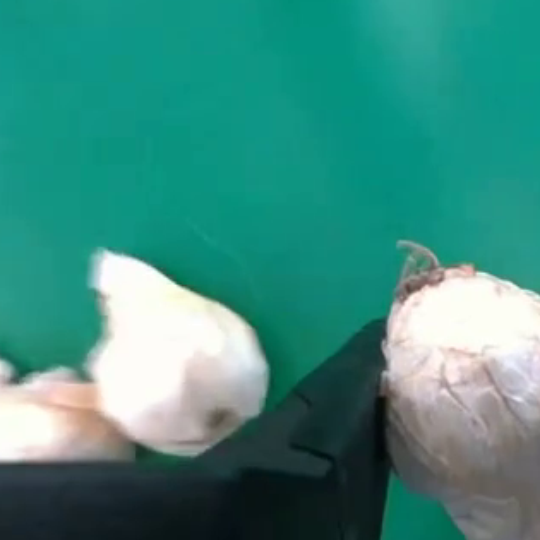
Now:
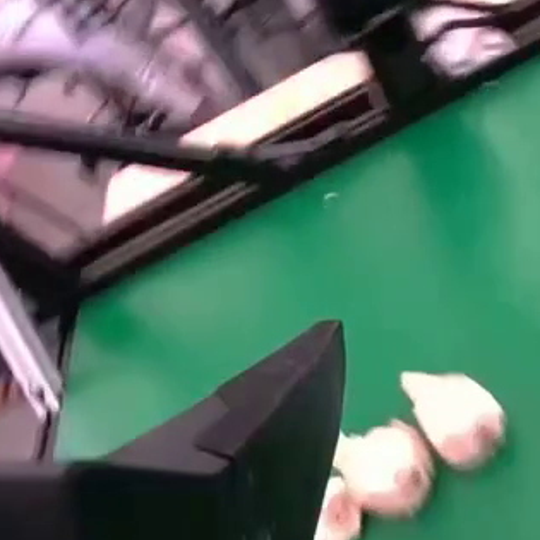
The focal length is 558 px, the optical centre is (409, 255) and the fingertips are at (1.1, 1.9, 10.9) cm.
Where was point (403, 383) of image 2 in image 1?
[99, 277]
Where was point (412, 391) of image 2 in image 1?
[110, 301]
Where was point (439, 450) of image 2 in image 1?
[132, 433]
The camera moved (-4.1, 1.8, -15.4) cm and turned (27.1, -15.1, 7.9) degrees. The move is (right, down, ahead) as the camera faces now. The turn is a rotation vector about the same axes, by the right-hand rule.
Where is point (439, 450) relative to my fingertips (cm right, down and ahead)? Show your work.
Same point in image 1: (132, 433)
Lens distortion: small
Without the rotation = (132, 433) rotated by (-27.1, 15.1, -7.9) degrees = (292, 807)
Shift in y = 807 - 450 = 357 px
Pixels from centre = 807 - 255 = 552 px
Depth = (focal length * move down - pixels from centre * move ahead) / shift = (558 * 1.8 - 552 * (-15.4)) / 357 = (1004.4 - (-8500.8)) / 357 = 9505.2 / 357 = 26.6 cm
Right of the camera = (x - centre x) * depth / focal length = (439 - 409) * 26.6 / 558 = 1.4 cm
Down from the camera = (y - centre y) * depth / focal length = (450 - 255) * 26.6 / 558 = 9.3 cm
Offset = (right, down, depth) - fingertips = (1.4, 9.3, 26.6) - (1.1, 1.9, 10.9) = (0.3, 7.4, 15.7) cm
Between the fingers? no
